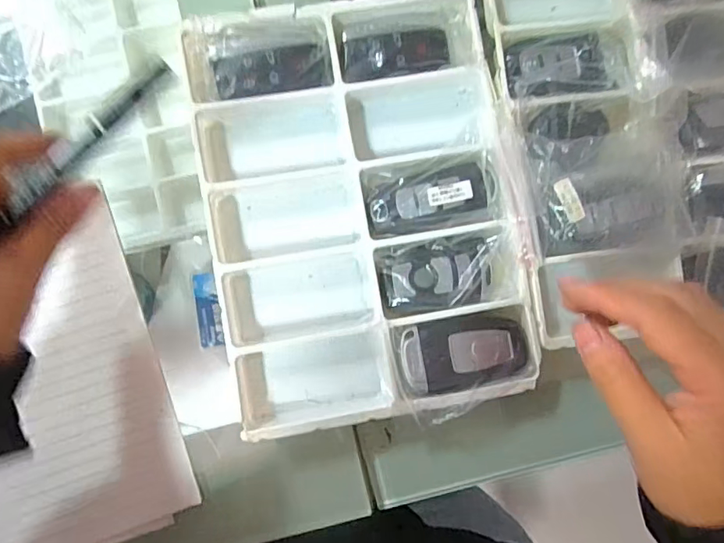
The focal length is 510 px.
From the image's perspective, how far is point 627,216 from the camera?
292 millimetres

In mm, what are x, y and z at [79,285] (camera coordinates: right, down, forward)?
(-163, 8, 295)

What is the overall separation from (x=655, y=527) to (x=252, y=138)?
284 mm

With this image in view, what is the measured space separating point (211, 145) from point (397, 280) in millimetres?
139

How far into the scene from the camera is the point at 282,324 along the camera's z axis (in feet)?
1.002

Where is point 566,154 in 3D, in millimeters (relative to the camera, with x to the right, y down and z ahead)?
(118, -68, 295)

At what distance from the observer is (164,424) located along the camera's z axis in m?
0.297

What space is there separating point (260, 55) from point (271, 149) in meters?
0.053

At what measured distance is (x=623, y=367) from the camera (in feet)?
0.699

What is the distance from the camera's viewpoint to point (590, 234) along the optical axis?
0.294 metres

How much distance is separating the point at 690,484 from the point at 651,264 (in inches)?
5.50

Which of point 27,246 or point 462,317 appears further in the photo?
point 462,317

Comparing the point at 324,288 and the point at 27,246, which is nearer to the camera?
the point at 27,246

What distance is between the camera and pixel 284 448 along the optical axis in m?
0.310

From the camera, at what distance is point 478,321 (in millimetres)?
297

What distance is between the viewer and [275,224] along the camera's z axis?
310mm

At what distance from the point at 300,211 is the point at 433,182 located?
82mm

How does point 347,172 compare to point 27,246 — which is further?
point 347,172

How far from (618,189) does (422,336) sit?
0.141m

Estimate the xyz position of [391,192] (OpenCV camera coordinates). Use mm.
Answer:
(17, -46, 295)

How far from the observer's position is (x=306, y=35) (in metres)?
0.299
